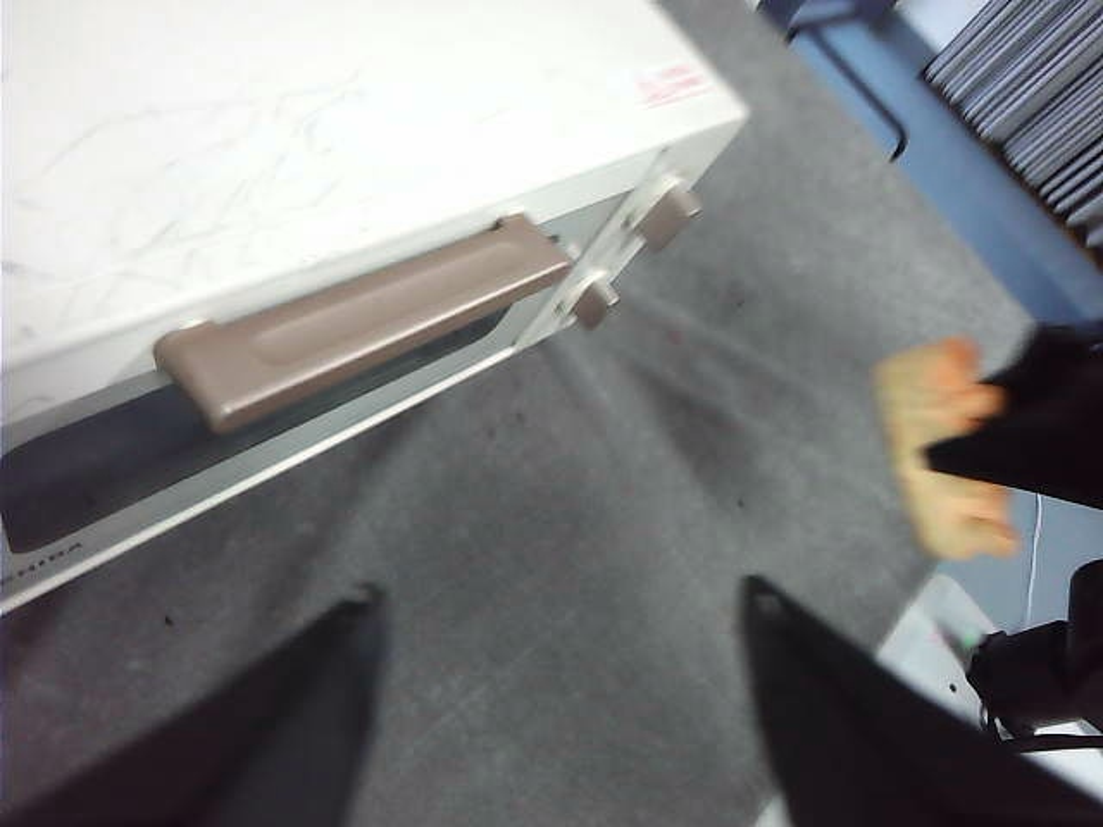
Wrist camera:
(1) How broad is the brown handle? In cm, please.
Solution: roughly 3 cm
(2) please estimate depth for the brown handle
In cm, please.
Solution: It's roughly 20 cm from the lens.
